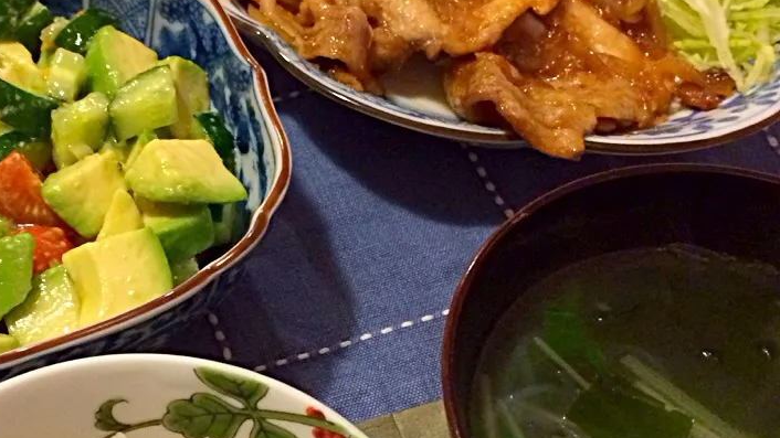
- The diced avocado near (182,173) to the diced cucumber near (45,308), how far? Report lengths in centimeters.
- 4.2 centimeters or so.
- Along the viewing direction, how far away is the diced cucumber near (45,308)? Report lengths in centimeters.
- 32.0 centimeters, roughly.
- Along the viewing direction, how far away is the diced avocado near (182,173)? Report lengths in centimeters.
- About 32.4 centimeters.
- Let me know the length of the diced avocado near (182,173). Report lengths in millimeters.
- Approximately 26 millimeters.
